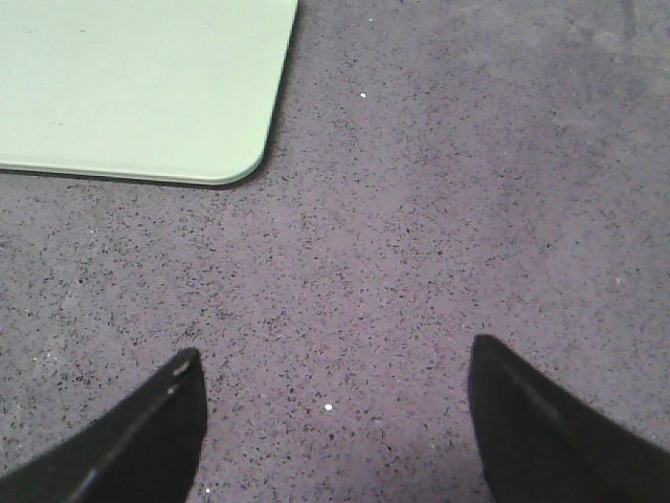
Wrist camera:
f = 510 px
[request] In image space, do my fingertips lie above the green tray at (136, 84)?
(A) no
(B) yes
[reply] A
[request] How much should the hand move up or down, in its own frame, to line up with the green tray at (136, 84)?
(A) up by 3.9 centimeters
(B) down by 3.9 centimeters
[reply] A
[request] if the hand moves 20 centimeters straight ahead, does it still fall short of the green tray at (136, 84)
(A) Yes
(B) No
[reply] A
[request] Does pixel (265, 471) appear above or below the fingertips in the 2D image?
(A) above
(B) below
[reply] B
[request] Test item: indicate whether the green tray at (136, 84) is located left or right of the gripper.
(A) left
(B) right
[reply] A
